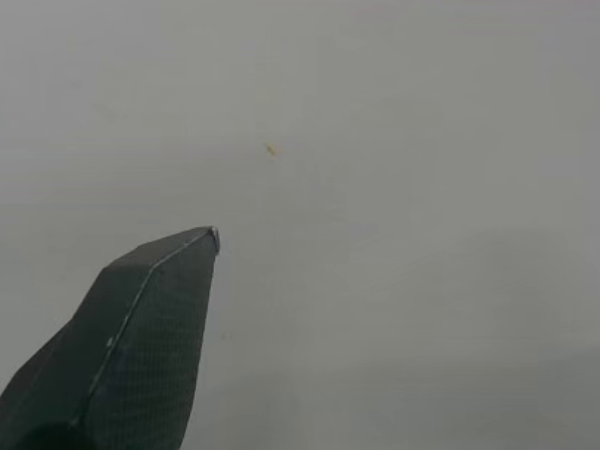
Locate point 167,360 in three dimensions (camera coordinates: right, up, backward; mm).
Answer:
(-17, -18, -79)

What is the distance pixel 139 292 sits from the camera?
0.072 m

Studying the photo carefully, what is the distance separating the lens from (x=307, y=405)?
11.0cm

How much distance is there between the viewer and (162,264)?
3.10 inches

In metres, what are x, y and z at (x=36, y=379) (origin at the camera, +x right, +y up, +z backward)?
(-0.027, -0.016, -0.063)

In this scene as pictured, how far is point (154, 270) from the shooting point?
76 mm

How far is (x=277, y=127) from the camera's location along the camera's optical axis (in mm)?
154

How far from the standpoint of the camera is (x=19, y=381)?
2.52 inches

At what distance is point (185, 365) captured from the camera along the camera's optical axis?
0.284 feet

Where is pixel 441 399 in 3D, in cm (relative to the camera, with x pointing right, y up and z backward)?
(2.6, -3.2, -10.6)

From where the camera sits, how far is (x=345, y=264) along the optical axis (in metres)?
0.127

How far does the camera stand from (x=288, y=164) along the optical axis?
0.147 meters
